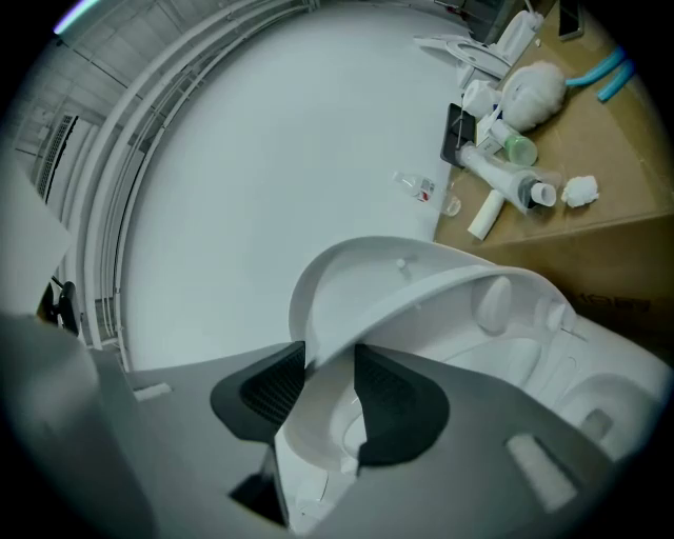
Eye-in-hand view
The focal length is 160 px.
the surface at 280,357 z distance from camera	74 mm
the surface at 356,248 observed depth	277 mm
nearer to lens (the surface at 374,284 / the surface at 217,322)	the surface at 374,284
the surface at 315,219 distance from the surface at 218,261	439 mm
